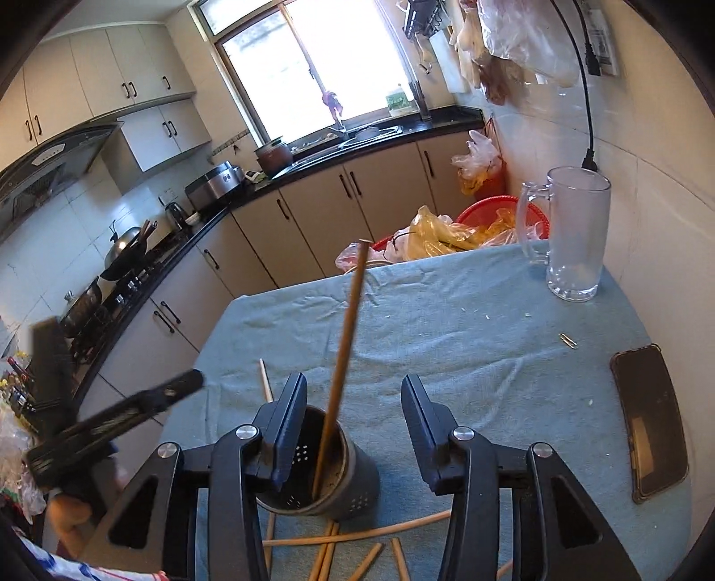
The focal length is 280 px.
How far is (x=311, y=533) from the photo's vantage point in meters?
0.189

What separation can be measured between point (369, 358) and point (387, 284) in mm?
134

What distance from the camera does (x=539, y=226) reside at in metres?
0.556

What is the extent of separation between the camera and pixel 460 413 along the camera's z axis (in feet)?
0.764

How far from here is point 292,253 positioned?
5.149ft

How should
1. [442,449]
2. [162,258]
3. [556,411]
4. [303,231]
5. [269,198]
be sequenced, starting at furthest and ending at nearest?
[303,231] → [269,198] → [162,258] → [556,411] → [442,449]

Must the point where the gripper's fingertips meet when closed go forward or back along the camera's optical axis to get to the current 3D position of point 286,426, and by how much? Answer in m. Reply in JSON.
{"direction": "back", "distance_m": 0.047}

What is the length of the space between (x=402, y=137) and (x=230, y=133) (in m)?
1.299

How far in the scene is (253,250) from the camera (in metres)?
1.585

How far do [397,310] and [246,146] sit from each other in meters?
1.884

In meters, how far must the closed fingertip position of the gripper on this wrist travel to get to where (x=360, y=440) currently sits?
0.153

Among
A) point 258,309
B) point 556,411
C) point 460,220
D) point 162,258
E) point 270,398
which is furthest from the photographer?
point 162,258

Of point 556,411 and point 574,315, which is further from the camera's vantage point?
point 574,315

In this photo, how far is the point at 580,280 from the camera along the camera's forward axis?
0.805 feet

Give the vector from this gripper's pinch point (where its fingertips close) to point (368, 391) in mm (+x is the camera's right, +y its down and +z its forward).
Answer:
(16, 54, 162)

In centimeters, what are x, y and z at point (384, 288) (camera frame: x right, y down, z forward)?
(4.9, -3.0, 40.8)

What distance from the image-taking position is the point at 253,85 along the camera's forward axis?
135.7cm

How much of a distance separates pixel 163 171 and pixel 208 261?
1003mm

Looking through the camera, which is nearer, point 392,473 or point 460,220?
point 392,473

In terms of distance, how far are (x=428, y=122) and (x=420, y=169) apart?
1.103 ft

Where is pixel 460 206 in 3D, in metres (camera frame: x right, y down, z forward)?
(0.534, -0.505, 1.211)

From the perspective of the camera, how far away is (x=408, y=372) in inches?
11.37

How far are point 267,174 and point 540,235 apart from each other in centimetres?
160.6

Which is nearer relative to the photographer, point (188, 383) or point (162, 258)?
point (188, 383)

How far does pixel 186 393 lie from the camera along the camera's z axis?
185mm

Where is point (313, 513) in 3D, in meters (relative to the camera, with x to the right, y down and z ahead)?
(-0.024, 0.126, 0.133)

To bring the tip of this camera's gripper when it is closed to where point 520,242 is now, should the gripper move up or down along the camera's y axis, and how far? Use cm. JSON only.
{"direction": "up", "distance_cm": 11.9}
